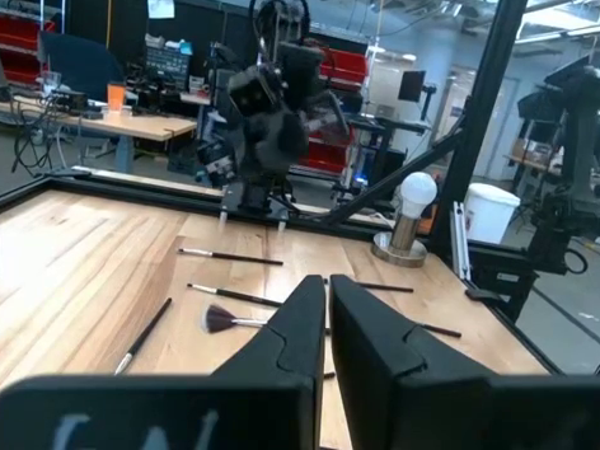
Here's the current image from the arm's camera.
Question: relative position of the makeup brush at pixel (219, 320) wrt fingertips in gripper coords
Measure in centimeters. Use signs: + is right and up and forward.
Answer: (-8.9, -19.2, 28.4)

